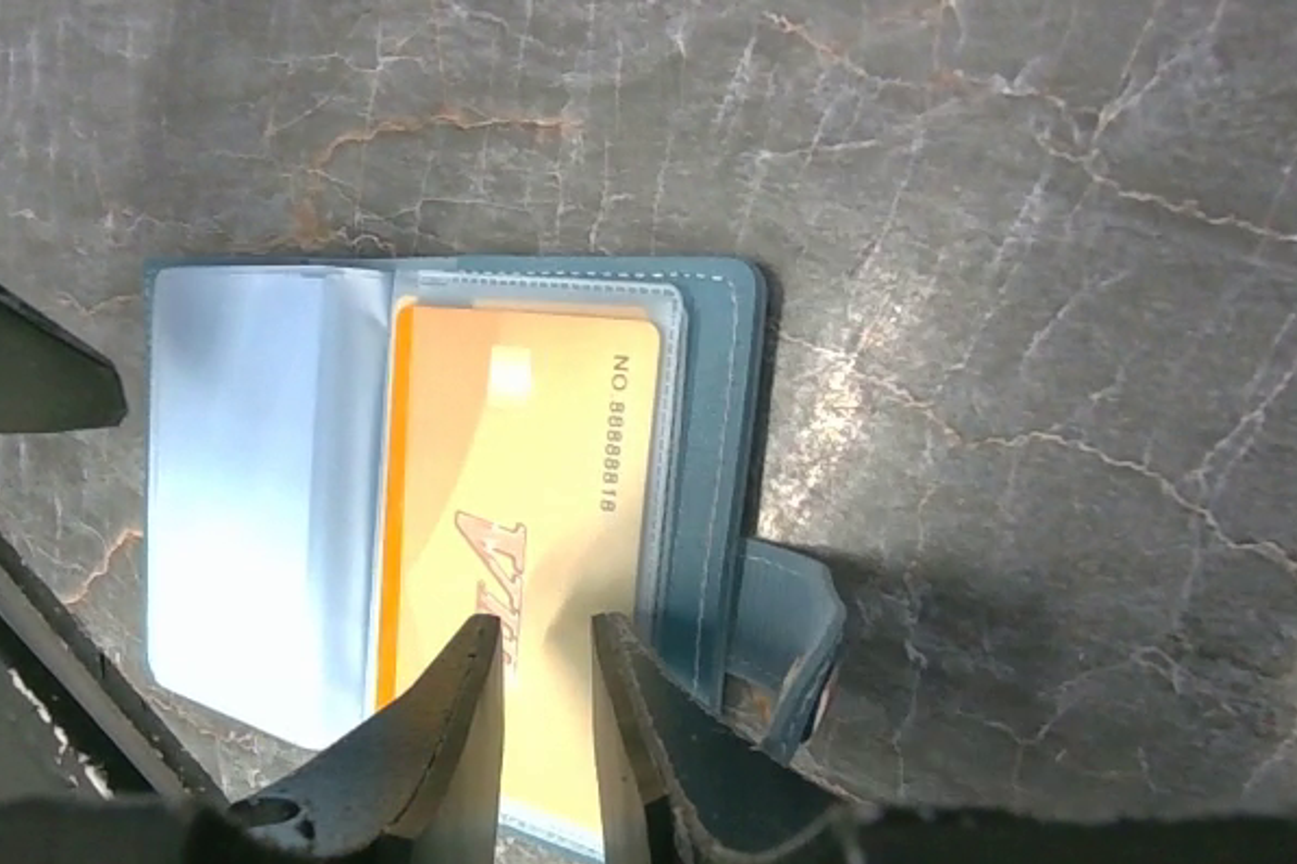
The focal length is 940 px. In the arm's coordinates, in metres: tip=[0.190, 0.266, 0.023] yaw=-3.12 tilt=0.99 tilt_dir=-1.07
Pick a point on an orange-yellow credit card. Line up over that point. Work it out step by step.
Orange-yellow credit card: at (510, 468)
Going straight down, the gripper lands at: (574, 627)
Offset right in the image ≈ -0.012 m
Offset up in the image ≈ 0.026 m
Image right, in the arm's axes = (cos(yaw), sin(yaw)) = (cos(-3.12), sin(-3.12)) = (-1.000, -0.022)
Image up, in the arm's axes = (-sin(yaw), cos(yaw)) = (0.022, -1.000)
Move = offset right · image right + offset up · image up = -0.012 · (-1.000, -0.022) + 0.026 · (0.022, -1.000) = (0.013, -0.026) m
New position = tip + move = (0.190, 0.266) + (0.013, -0.026) = (0.203, 0.240) m
Length of the move = √(0.013² + (-0.026)²) = 0.029 m
Already lined up (within 0.02 m)? 0.029 ≥ 0.02, so no
